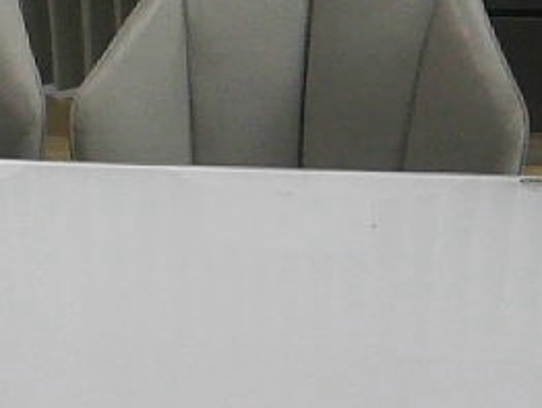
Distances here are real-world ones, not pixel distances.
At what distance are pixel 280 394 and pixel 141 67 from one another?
672 millimetres

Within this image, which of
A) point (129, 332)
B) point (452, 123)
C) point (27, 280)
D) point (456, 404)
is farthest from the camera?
point (452, 123)

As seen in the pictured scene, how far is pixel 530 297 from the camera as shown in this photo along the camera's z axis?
0.66m

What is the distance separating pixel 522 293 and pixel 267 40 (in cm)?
59.8

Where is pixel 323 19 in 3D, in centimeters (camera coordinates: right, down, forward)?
(5.9, -20.9, 118.6)

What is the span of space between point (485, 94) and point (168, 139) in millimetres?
350

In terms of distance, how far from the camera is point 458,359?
1.909 feet

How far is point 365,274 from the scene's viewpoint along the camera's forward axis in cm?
68.7

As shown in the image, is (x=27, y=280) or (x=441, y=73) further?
(x=441, y=73)

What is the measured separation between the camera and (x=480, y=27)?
43.24 inches

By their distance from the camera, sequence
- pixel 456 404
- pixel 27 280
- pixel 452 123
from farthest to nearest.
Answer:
pixel 452 123 > pixel 27 280 > pixel 456 404

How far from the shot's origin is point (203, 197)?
32.48 inches

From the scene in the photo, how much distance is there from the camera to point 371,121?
3.833 ft

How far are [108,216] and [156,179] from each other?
0.10 m

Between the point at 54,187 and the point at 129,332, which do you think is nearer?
the point at 129,332

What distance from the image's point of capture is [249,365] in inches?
22.26

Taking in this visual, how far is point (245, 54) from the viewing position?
1185mm

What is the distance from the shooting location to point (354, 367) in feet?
1.86

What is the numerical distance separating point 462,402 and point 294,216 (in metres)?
0.28

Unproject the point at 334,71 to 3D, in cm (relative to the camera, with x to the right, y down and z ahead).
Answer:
(7.1, -15.1, 118.3)

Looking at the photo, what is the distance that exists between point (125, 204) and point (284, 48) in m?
0.45

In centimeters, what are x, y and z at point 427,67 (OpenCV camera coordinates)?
(16.7, -14.6, 112.6)

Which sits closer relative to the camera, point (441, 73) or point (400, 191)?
point (400, 191)
